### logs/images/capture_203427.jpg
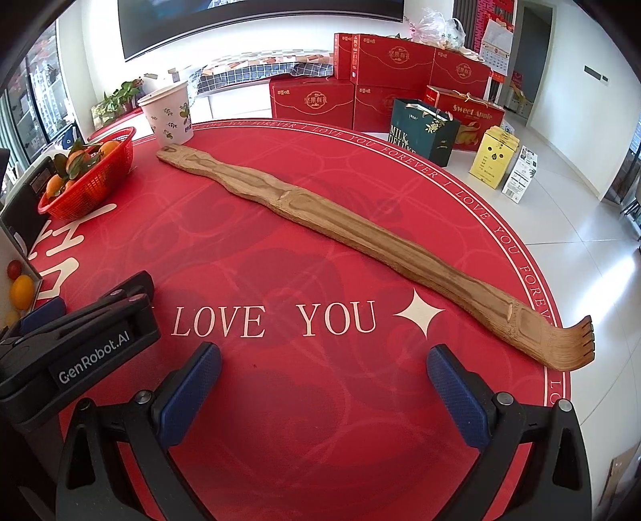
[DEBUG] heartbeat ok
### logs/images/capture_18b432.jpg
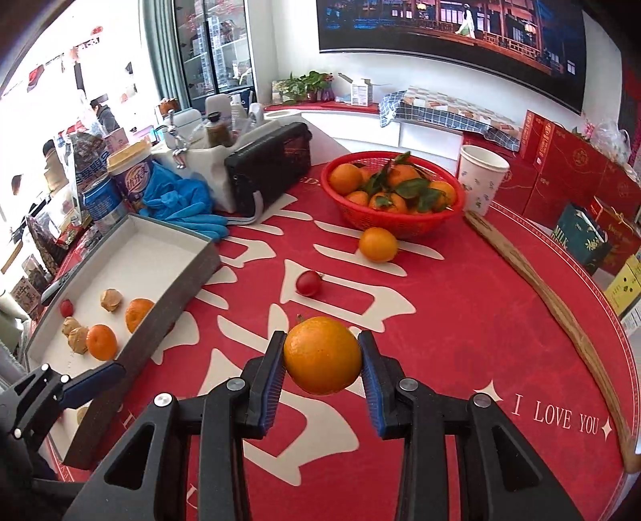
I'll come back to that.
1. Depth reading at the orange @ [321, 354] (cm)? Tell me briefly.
It's roughly 9.2 centimeters from the lens.
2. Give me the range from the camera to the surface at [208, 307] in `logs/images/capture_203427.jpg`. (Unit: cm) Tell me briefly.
Maybe 12.5 centimeters.
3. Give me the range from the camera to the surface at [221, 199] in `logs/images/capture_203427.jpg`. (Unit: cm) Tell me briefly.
Somewhere near 17.9 centimeters.
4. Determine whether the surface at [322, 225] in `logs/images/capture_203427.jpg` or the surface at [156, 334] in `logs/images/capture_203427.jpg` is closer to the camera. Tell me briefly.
That would be the surface at [156, 334] in `logs/images/capture_203427.jpg`.
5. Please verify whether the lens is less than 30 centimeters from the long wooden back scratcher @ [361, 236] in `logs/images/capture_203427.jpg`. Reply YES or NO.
YES
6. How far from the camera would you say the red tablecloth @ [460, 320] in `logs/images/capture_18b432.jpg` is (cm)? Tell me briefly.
Roughly 18.9 centimeters.
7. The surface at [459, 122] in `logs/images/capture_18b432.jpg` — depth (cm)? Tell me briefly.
I'd estimate 100.7 centimeters.
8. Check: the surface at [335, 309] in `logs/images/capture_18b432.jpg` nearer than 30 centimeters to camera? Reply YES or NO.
YES
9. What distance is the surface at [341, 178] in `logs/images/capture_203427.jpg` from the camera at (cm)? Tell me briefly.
19.2 centimeters from the camera.
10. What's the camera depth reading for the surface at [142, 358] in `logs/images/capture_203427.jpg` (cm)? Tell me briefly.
Estimated at 10.6 centimeters.
